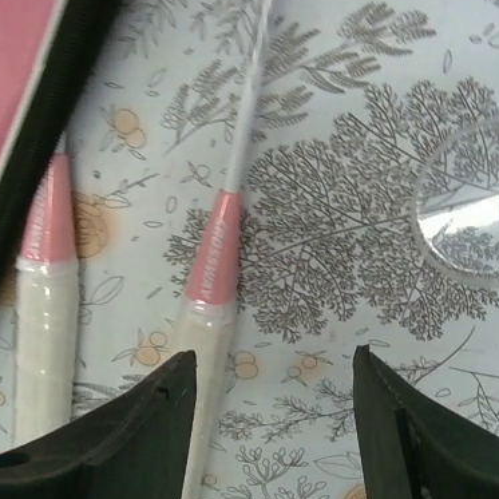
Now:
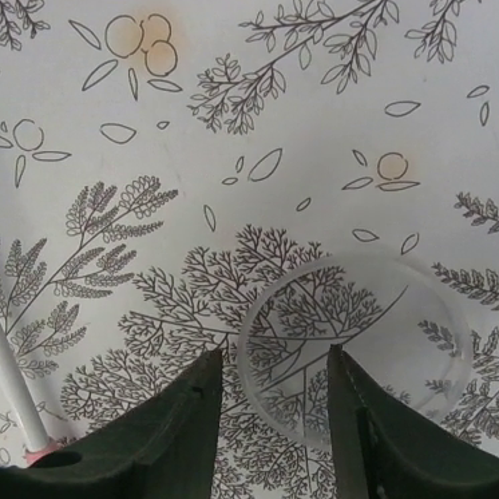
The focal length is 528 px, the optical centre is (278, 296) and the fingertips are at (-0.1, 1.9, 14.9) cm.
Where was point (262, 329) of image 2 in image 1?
[438, 163]
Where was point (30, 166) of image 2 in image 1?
out of view
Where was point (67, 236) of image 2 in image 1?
[337, 35]
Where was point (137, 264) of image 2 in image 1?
[376, 77]
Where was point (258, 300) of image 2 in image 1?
[448, 139]
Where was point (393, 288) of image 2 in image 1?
out of view
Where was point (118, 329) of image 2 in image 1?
[331, 124]
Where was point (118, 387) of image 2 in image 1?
[303, 173]
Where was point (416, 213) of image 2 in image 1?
out of view
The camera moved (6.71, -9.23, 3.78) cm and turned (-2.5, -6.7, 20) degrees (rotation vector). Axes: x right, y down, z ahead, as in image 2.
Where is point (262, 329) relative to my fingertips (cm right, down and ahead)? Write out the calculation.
In image 1: (438, 163)
Lens distortion: small
With the camera's turn undone = (438, 163) rotated by (2.5, 6.7, -20) degrees = (446, 73)
Parallax in y = 73 − 329 = -256 px
Pixels from centre = 73 − 296 = -223 px
Depth = (focal length × move down − pixels from centre × move ahead) / parallax = (528 × (-9.23) − (-223) × 3.78) / (-256) = (-4873.44 − (-842.94)) / (-256) = -4030.5 / (-256) = 15.7 cm
Right of the camera = (x − centre x) × depth / focal length = (262 − 278) × 15.7 / 528 = -0.5 cm
Down from the camera = (y − centre y) × depth / focal length = (329 − 296) × 15.7 / 528 = 1.0 cm
Offset = (right, down, depth) − fingertips = (-0.5, 1.0, 15.7) − (-0.1, 1.9, 14.9) = (-0.4, -0.9, 0.8) cm
Between the fingers? maybe
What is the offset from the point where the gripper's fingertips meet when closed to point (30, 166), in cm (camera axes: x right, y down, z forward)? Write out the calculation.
In image 1: out of view, so can't triangulate
Depth ≈ 13.9 cm
Right of the camera = (x − centre x) × depth / focal length = (30 − 278) × 13.9 / 528 = -6.5 cm
Down from the camera = (y − centre y) × depth / focal length = (166 − 296) × 13.9 / 528 = -3.4 cm
Offset = (right, down, depth) − fingertips = (-6.5, -3.4, 13.9) − (-0.1, 1.9, 14.9) = (-6.4, -5.3, -1.0) cm
Between the fingers? no
